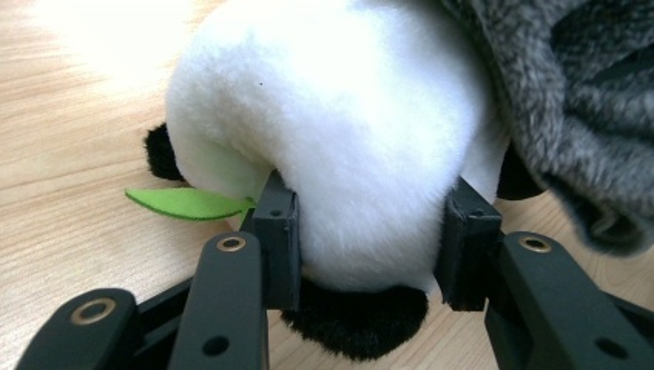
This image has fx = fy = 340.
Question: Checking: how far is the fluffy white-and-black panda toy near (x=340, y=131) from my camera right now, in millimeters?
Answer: 80mm

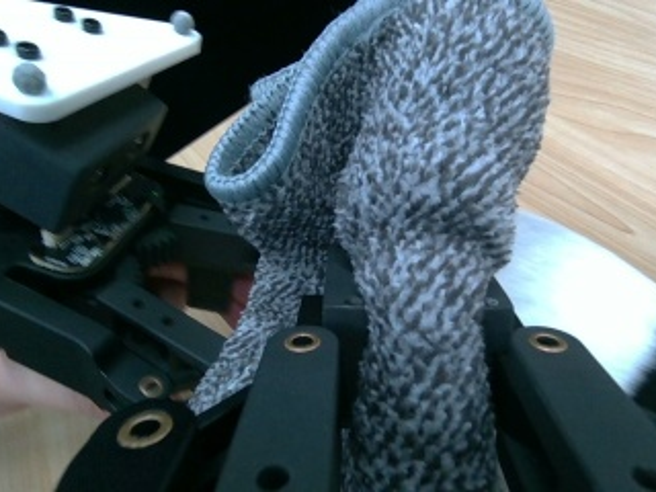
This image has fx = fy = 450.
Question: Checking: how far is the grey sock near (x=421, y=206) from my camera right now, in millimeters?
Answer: 72mm

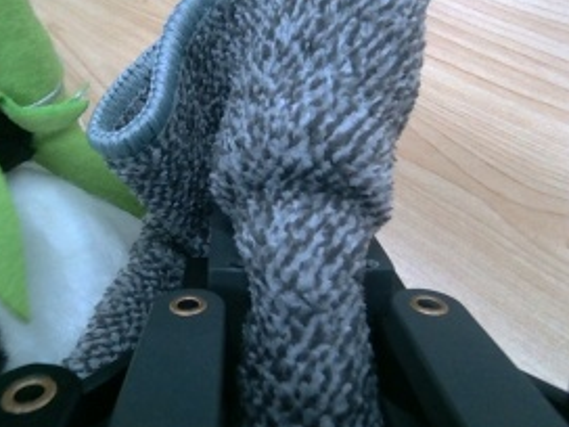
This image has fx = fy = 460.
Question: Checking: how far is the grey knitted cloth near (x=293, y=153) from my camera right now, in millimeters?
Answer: 73mm

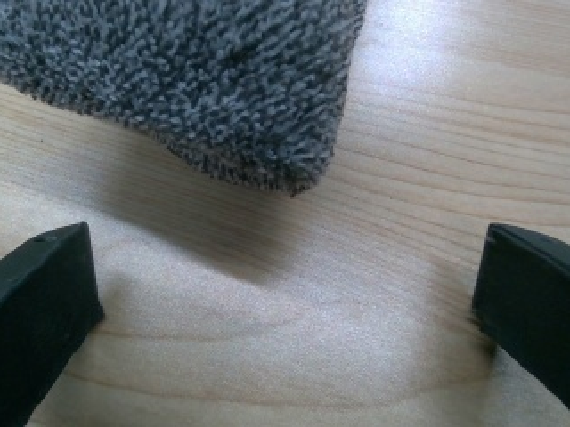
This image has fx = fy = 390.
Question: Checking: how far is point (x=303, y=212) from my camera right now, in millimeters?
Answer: 109mm

